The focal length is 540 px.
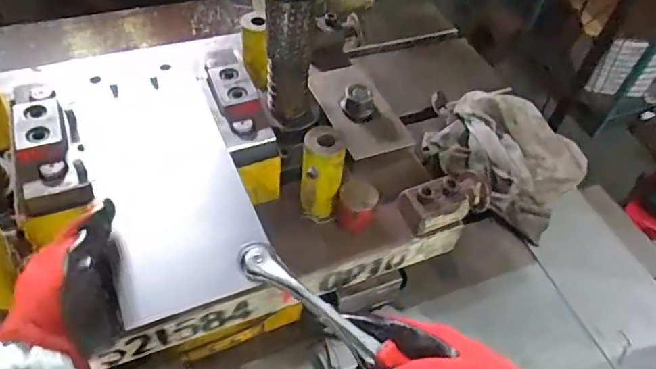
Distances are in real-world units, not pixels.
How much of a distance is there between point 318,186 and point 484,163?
342 mm

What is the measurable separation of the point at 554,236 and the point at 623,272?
10.1 centimetres

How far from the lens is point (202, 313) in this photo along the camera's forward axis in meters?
0.496

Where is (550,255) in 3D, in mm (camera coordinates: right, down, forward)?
(294, 95, 710)

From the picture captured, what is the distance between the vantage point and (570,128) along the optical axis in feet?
8.522

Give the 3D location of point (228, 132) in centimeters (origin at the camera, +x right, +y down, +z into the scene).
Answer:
(-9.4, -5.0, 51.1)

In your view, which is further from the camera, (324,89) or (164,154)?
(324,89)

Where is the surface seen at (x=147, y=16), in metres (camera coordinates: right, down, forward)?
(-0.462, -0.430, 1.370)

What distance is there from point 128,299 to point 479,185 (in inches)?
14.34

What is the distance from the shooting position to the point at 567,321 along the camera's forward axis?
0.660 metres

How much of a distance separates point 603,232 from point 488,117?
0.753ft

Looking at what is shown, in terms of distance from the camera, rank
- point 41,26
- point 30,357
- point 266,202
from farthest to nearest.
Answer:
point 41,26 → point 266,202 → point 30,357

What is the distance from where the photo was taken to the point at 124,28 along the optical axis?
1.303 metres

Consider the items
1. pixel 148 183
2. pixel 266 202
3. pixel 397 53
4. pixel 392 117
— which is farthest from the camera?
pixel 397 53

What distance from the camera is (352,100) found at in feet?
2.042

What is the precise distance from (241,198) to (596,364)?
0.464 m

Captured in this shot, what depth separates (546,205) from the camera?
2.451 feet

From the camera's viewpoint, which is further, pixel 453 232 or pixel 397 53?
pixel 397 53

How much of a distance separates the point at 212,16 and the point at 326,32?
0.767 metres

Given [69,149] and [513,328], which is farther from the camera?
[513,328]

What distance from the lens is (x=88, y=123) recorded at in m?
0.505

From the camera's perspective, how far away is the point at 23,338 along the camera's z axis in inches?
13.19

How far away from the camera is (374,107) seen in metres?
0.646
